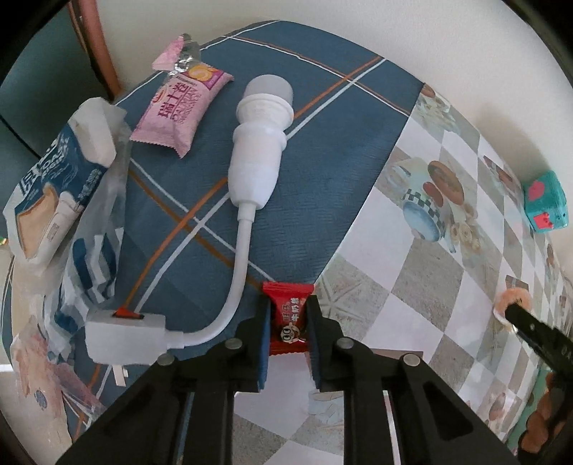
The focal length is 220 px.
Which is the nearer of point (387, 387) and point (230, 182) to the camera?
point (387, 387)

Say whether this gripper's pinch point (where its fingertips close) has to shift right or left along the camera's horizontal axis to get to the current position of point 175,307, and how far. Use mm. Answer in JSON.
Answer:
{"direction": "left", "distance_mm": 66}

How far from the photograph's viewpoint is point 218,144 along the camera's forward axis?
14.8cm

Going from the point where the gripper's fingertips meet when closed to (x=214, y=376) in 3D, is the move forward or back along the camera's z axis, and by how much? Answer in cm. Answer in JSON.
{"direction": "back", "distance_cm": 7.5}

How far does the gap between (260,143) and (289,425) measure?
0.179 metres

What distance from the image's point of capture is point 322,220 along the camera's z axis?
142 millimetres

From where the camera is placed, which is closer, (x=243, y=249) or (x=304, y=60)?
(x=243, y=249)

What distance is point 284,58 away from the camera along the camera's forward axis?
0.628 feet

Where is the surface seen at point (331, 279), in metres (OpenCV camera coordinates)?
(0.028, 0.021, 0.133)

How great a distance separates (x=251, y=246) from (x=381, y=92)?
0.231 meters

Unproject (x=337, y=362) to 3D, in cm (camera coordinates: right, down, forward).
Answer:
(1.7, 4.0, 6.6)

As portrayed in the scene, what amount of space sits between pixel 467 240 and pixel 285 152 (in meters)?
0.183

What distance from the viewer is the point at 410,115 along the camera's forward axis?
187 mm

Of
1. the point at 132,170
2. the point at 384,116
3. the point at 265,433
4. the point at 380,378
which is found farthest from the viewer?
the point at 384,116

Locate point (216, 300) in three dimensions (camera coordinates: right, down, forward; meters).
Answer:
(-0.041, 0.032, 0.122)

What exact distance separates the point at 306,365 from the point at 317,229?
0.086 metres

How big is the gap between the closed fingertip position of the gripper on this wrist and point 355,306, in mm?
44

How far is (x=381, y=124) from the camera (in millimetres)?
175

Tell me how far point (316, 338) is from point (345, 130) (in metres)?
0.165

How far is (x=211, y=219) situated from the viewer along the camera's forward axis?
134 millimetres

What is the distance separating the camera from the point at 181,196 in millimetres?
135

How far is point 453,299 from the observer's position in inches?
5.50

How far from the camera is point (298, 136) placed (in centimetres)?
15.8

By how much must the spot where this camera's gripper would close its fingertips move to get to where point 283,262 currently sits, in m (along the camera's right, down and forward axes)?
(-0.001, -0.025, 0.002)

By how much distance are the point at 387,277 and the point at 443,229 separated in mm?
77

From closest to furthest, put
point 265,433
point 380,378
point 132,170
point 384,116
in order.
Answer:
1. point 380,378
2. point 265,433
3. point 132,170
4. point 384,116

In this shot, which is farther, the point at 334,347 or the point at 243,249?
the point at 243,249
